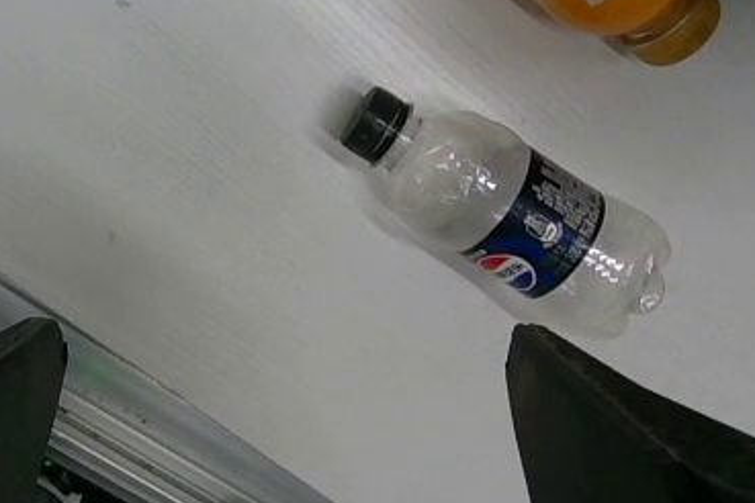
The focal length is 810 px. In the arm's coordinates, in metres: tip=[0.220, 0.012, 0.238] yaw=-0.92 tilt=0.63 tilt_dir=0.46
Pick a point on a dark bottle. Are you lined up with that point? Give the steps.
Dark bottle: pixel (510, 211)
Going straight down, the gripper lands at: (231, 154)
Error right in the image: about 0.112 m
Error up in the image: about -0.016 m
Image right, in the arm's axes = (cos(yaw), sin(yaw)) = (cos(-0.92), sin(-0.92)) = (0.606, -0.796)
Image up, in the arm's axes = (-sin(yaw), cos(yaw)) = (0.796, 0.606)
Move = error right * image right + error up * image up = 0.112 * (0.606, -0.796) + (-0.016) * (0.796, 0.606) = (0.055, -0.099) m
Target = tip + move = (0.220, 0.012) + (0.055, -0.099) = (0.275, -0.087) m
Length of the move = sqrt(0.055^2 + (-0.099)^2) = 0.113 m
Lined up (within 0.02 m)? 0.113 >= 0.02, so no
